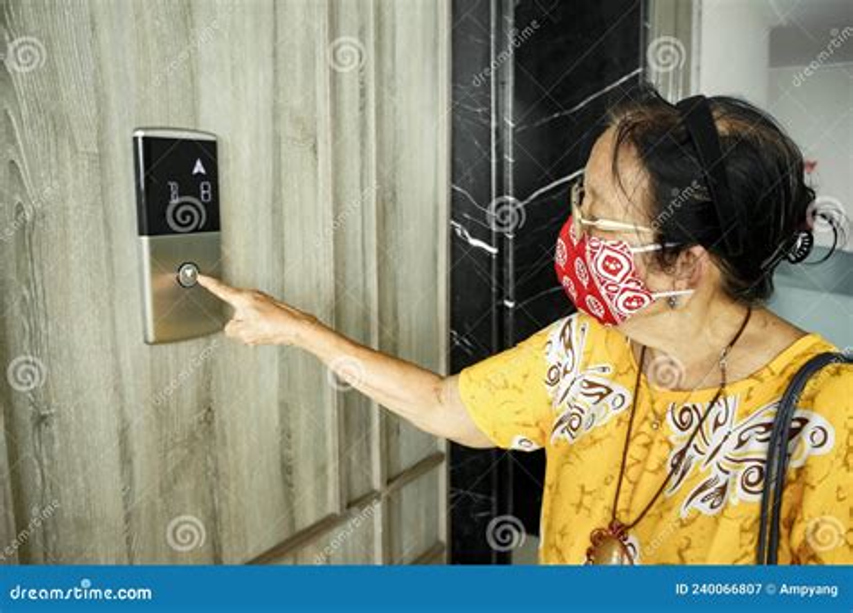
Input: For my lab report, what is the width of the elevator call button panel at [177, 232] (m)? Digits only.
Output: 0.09
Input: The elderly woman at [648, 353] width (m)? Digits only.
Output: 0.50
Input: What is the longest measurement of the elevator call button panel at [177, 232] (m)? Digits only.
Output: 0.22
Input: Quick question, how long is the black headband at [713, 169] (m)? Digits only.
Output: 0.17
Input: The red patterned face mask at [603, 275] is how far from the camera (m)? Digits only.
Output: 1.26
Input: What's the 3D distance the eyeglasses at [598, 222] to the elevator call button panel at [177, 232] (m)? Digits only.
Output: 0.45
